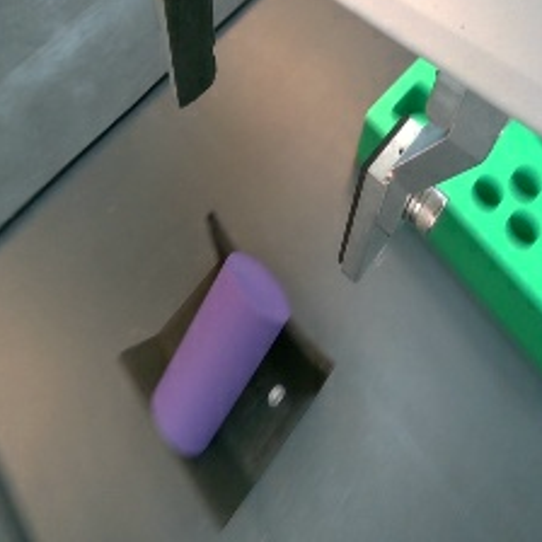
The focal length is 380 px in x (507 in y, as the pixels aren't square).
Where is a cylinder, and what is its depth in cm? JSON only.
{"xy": [245, 310], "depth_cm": 22.6}
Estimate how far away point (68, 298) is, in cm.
34.2
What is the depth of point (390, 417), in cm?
29.6
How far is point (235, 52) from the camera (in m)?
0.42
